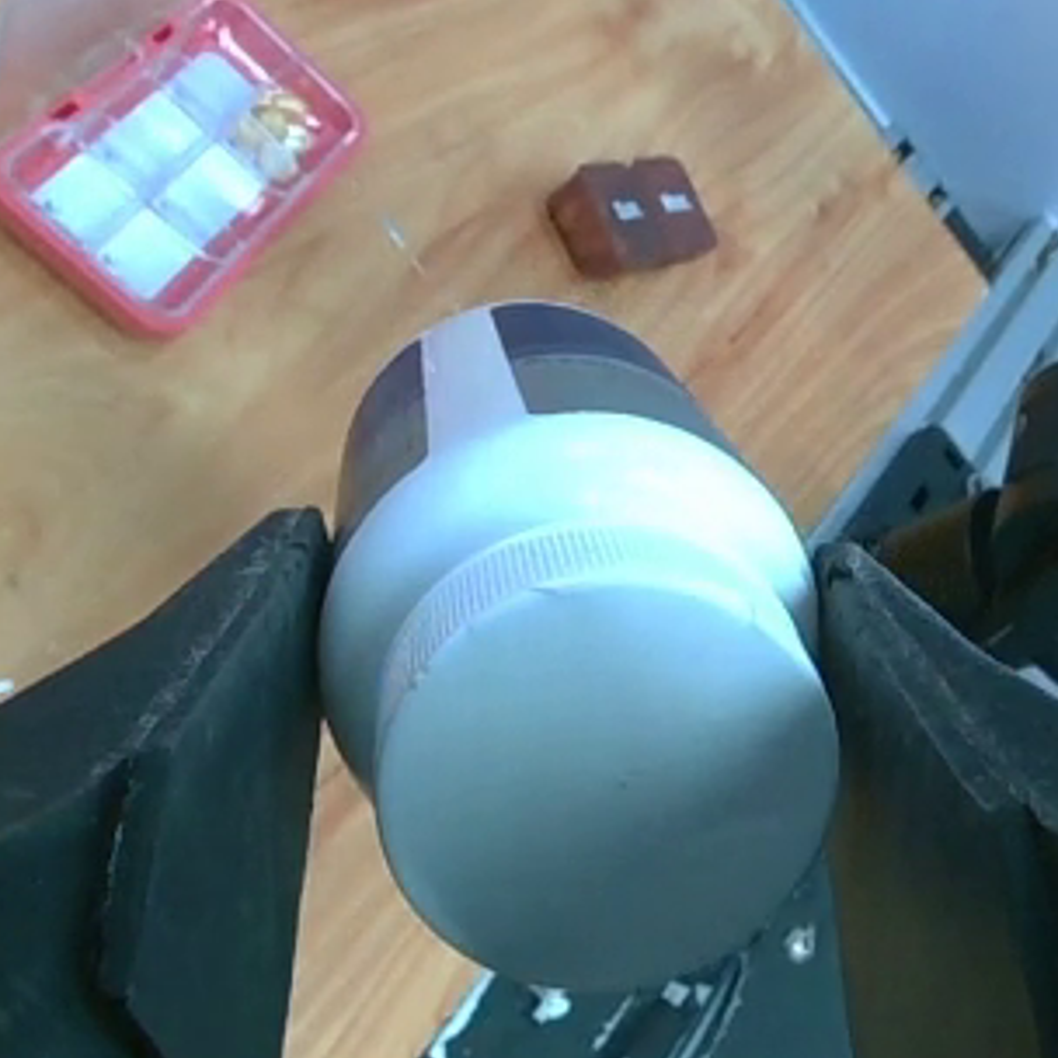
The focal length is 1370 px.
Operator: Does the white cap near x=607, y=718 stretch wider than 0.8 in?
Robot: yes
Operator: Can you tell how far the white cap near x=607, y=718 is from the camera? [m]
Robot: 0.109
